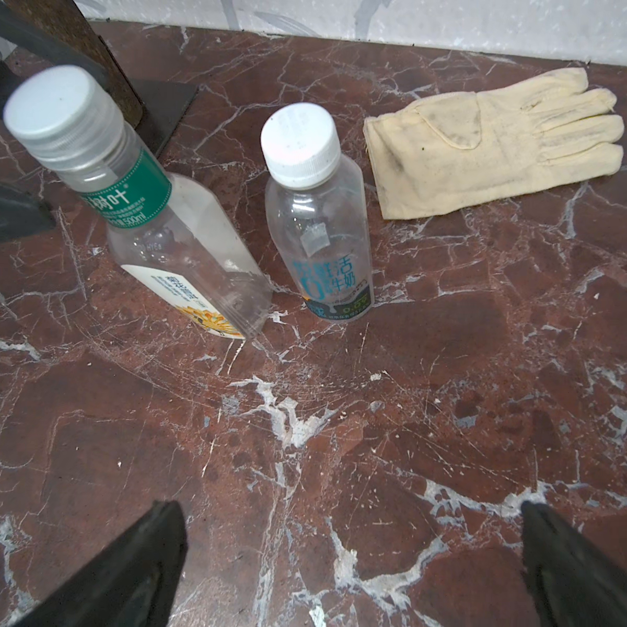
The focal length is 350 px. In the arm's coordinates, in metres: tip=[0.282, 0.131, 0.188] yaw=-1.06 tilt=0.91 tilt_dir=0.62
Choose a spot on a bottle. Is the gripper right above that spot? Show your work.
Bottle: pixel (176, 244)
Where the gripper would land: (383, 501)
Error right in the image ≈ -0.110 m
Error up in the image ≈ 0.128 m
Image right, in the arm's axes = (cos(yaw), sin(yaw)) = (cos(-1.06), sin(-1.06)) = (0.489, -0.872)
Image up, in the arm's axes = (-sin(yaw), cos(yaw)) = (0.872, 0.489)
Move = error right * image right + error up * image up = -0.110 * (0.489, -0.872) + 0.128 * (0.872, 0.489) = (0.058, 0.159) m
Goal = tip + move = (0.282, 0.131) + (0.058, 0.159) = (0.340, 0.290) m
Length of the move = sqrt(0.058^2 + 0.159^2) = 0.169 m
Lined up (within 0.02 m)? 0.169 >= 0.02, so no
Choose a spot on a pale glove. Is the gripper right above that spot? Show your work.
Pale glove: pixel (465, 149)
Where the gripper would land: (383, 501)
Error right in the image ≈ 0.096 m
Error up in the image ≈ 0.308 m
Image right, in the arm's axes = (cos(yaw), sin(yaw)) = (cos(-1.06), sin(-1.06)) = (0.489, -0.872)
Image up, in the arm's axes = (-sin(yaw), cos(yaw)) = (0.872, 0.489)
Move = error right * image right + error up * image up = 0.096 * (0.489, -0.872) + 0.308 * (0.872, 0.489) = (0.316, 0.067) m
Goal = tip + move = (0.282, 0.131) + (0.316, 0.067) = (0.598, 0.198) m
Length of the move = sqrt(0.316^2 + 0.067^2) = 0.323 m
Lined up (within 0.02 m)? 0.323 >= 0.02, so no
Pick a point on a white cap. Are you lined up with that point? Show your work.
White cap: pixel (302, 149)
Where the gripper would land: (383, 501)
Error right in the image ≈ -0.027 m
Error up in the image ≈ 0.150 m
Image right, in the arm's axes = (cos(yaw), sin(yaw)) = (cos(-1.06), sin(-1.06)) = (0.489, -0.872)
Image up, in the arm's axes = (-sin(yaw), cos(yaw)) = (0.872, 0.489)
Move = error right * image right + error up * image up = -0.027 * (0.489, -0.872) + 0.150 * (0.872, 0.489) = (0.118, 0.097) m
Goal = tip + move = (0.282, 0.131) + (0.118, 0.097) = (0.400, 0.228) m
Length of the move = sqrt(0.118^2 + 0.097^2) = 0.153 m
Lined up (within 0.02 m)? 0.153 >= 0.02, so no
